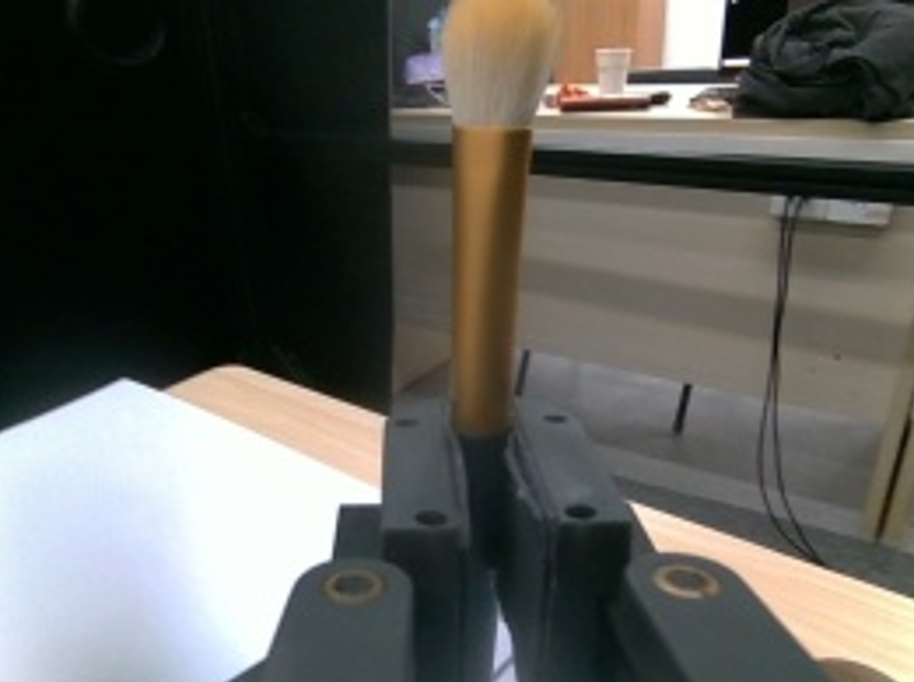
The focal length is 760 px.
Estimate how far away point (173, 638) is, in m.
0.361
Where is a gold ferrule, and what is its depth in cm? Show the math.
Location: (488, 148)
Edge pixels: (492, 131), (492, 431)
Apparent span = 431 − 131 = 300 px
True span ≈ 3.6 cm
Depth = focal length × true span ÷ apparent span = 760 × 3.6 ÷ 300 = 9.1 cm
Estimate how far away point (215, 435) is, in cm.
53.2
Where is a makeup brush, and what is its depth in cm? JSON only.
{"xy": [499, 47], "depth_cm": 8.0}
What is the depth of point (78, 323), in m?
1.411
